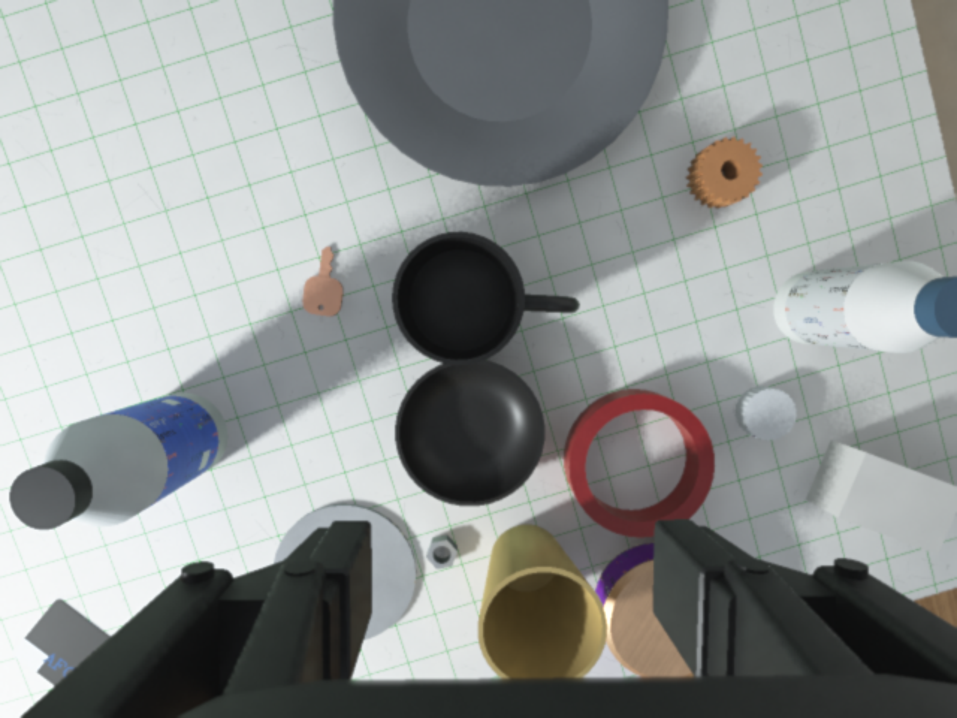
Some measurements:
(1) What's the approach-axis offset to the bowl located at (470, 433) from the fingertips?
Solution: 0.290 m.
